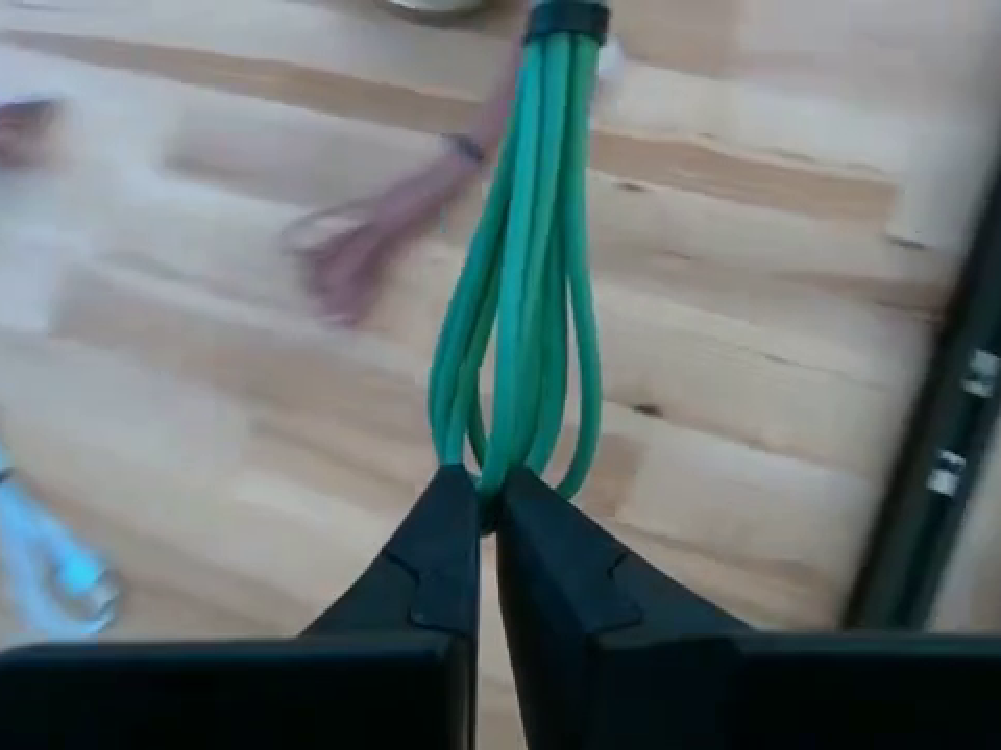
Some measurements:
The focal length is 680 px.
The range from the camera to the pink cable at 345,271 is 12.1 inches.
